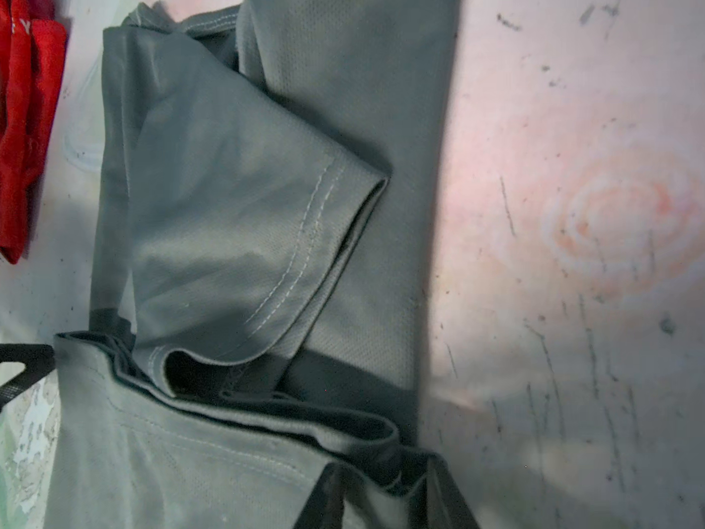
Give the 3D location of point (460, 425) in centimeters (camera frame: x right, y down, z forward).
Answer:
(3.4, 4.7, 9.9)

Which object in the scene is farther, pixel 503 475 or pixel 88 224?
pixel 88 224

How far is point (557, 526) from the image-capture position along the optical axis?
3.25 inches

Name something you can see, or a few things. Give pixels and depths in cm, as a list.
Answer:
- bench (618, 234): 8.4 cm
- red t-shirt (13, 130): 28.8 cm

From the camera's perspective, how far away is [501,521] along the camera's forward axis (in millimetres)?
90

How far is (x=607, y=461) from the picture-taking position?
0.258 ft

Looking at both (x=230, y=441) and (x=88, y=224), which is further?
(x=88, y=224)

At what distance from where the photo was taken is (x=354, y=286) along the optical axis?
0.378 ft

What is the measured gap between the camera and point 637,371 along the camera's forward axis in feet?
0.26

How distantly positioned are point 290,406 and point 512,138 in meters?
0.11

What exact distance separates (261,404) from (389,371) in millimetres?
47

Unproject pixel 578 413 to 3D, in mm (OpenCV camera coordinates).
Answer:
(61, 38, 83)

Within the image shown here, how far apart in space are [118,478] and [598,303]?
205 mm

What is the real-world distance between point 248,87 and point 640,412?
0.16m

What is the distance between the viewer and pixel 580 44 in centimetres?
9.5

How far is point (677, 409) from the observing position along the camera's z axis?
0.239 ft

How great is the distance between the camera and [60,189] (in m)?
0.28

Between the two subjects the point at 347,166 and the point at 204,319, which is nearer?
the point at 347,166
